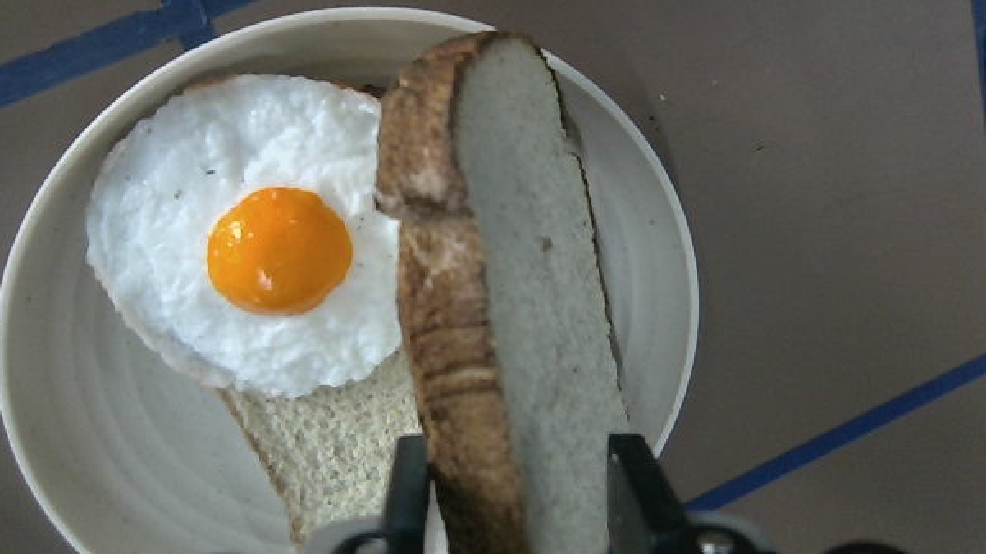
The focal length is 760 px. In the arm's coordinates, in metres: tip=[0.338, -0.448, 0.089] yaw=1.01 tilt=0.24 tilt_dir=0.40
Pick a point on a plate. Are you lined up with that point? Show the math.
Plate: pixel (141, 467)
Where the gripper would land: (522, 484)
Gap right in the picture ≈ -0.096 m
Gap up in the picture ≈ -0.034 m (as if seen from straight overhead; perspective puts the point's pixel above the landing spot)
Picture right, in the arm's axes = (cos(yaw), sin(yaw)) = (cos(1.01), sin(1.01)) = (0.532, 0.847)
Picture up, in the arm's axes = (-sin(yaw), cos(yaw)) = (-0.847, 0.532)
Move = gap right × picture right + gap up × picture up = -0.096 × (0.532, 0.847) + (-0.034) × (-0.847, 0.532) = (-0.022, -0.099) m
Target = tip + move = (0.338, -0.448) + (-0.022, -0.099) = (0.316, -0.547) m
Distance to move = √((-0.022)² + (-0.099)²) = 0.101 m
Lined up (within 0.02 m)? 0.101 ≥ 0.02, so no
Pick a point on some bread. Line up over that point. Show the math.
Bread: pixel (502, 304)
Where the gripper would land: (522, 484)
Gap right in the picture ≈ -0.006 m
Gap up in the picture ≈ 0.046 m
Picture right, in the arm's axes = (cos(yaw), sin(yaw)) = (cos(1.01), sin(1.01)) = (0.532, 0.847)
Picture up, in the arm's axes = (-sin(yaw), cos(yaw)) = (-0.847, 0.532)
Move = gap right × picture right + gap up × picture up = -0.006 × (0.532, 0.847) + 0.046 × (-0.847, 0.532) = (-0.042, 0.019) m
Target = tip + move = (0.338, -0.448) + (-0.042, 0.019) = (0.296, -0.429) m
Distance to move = √((-0.042)² + 0.019²) = 0.046 m
Lined up already (within 0.02 m)? 0.046 ≥ 0.02, so no
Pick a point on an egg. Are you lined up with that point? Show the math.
Egg: pixel (243, 249)
Where the gripper would land: (522, 484)
Gap right in the picture ≈ -0.057 m
Gap up in the picture ≈ 0.041 m
Picture right, in the arm's axes = (cos(yaw), sin(yaw)) = (cos(1.01), sin(1.01)) = (0.532, 0.847)
Picture up, in the arm's axes = (-sin(yaw), cos(yaw)) = (-0.847, 0.532)
Move = gap right × picture right + gap up × picture up = -0.057 × (0.532, 0.847) + 0.041 × (-0.847, 0.532) = (-0.065, -0.026) m
Target = tip + move = (0.338, -0.448) + (-0.065, -0.026) = (0.273, -0.474) m
Distance to move = √((-0.065)² + (-0.026)²) = 0.070 m
Lined up (within 0.02 m)? 0.070 ≥ 0.02, so no
